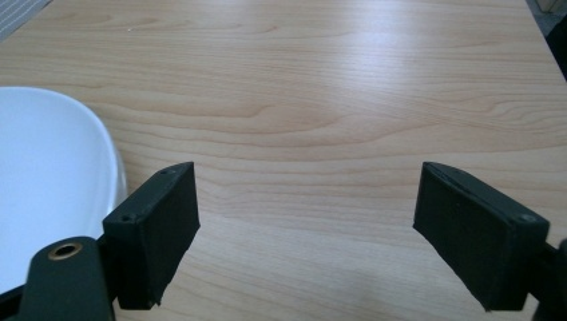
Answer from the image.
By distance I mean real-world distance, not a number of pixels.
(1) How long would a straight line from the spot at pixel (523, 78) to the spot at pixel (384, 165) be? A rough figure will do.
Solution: Roughly 13 cm.
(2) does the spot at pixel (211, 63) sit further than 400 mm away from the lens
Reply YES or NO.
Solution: NO.
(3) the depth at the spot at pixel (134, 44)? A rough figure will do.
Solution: Roughly 26 cm.
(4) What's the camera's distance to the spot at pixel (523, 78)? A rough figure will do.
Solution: Roughly 20 cm.
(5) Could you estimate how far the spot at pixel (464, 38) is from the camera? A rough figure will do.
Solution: Roughly 23 cm.
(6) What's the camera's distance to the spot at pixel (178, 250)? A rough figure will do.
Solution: Roughly 8 cm.
